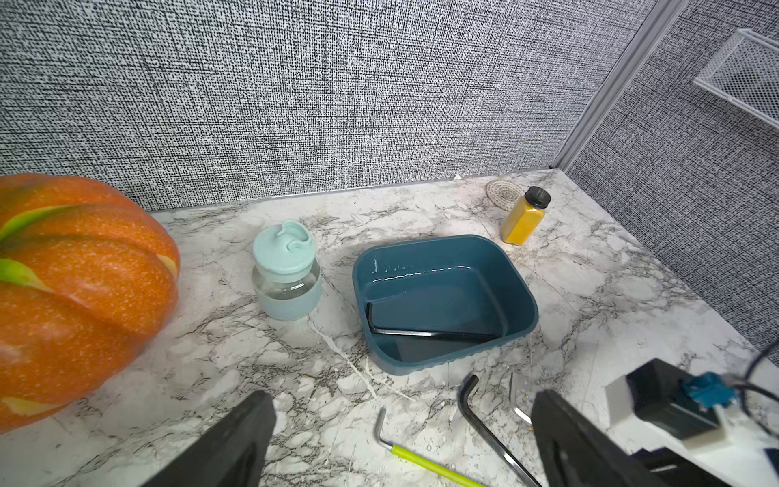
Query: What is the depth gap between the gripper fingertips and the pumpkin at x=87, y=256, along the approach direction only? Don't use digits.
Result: one hundred thirty-four millimetres
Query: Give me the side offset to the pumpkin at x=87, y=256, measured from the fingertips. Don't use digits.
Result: two hundred fifty-four millimetres to the left
